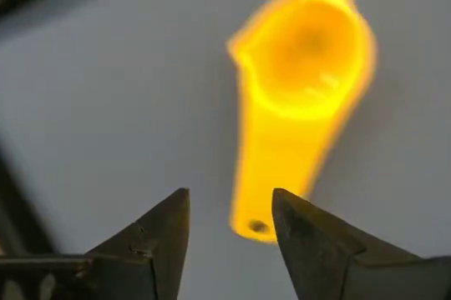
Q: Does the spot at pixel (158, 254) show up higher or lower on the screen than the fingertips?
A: lower
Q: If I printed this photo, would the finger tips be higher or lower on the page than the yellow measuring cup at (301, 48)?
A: lower
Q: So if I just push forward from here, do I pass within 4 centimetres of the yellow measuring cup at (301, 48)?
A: no
